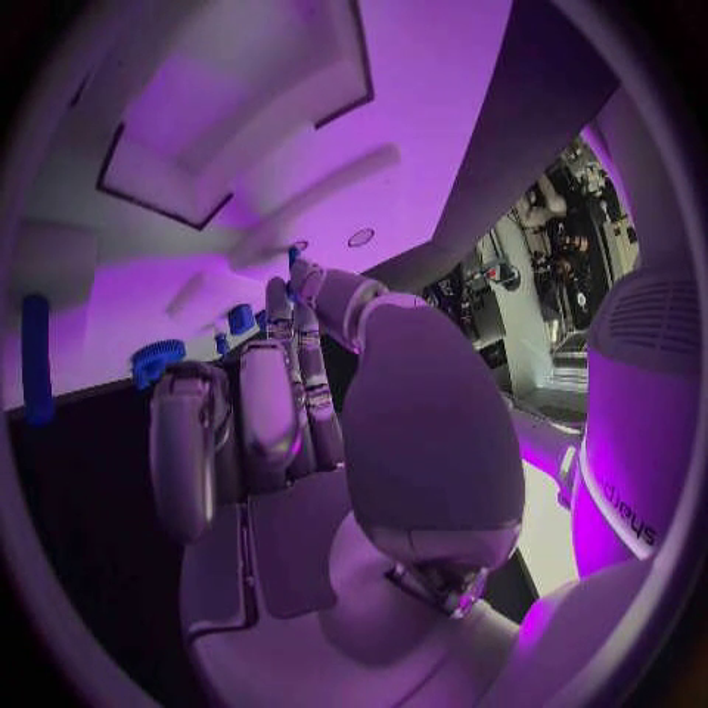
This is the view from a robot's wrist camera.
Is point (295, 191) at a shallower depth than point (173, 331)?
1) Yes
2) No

1) Yes

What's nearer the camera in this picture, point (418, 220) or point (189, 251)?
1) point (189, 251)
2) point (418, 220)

1) point (189, 251)

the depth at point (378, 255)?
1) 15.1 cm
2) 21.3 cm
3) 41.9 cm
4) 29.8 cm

2) 21.3 cm

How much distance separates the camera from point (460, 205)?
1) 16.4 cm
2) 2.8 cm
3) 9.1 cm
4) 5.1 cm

1) 16.4 cm

